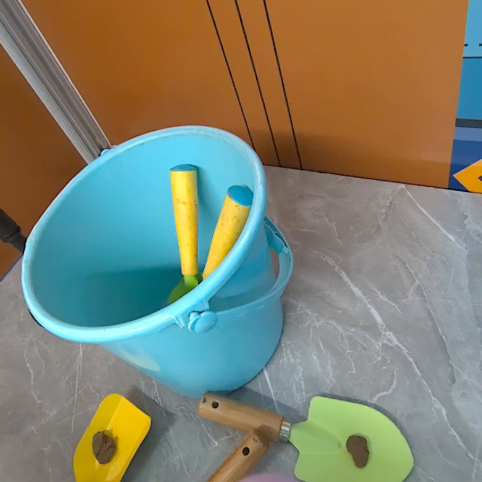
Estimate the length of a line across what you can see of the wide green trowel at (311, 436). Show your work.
Physical size ≈ 19.2 cm
Endpoints: (200, 402), (412, 467)
Size in pixels = √((412 − 200)² + (467 − 402)²) = 222 px
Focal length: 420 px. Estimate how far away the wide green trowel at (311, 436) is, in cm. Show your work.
Distance from the camera = focal length × physical size ÷ size in pixels = 420 × 19.2 ÷ 222 = 36.3 cm
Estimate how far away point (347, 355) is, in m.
0.415
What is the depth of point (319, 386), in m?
0.406
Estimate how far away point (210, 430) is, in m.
0.410
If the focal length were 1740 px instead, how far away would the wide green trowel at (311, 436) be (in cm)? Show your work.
Distance from the camera = focal length × physical size ÷ size in pixels = 1740 × 19.2 ÷ 222 = 150.5 cm
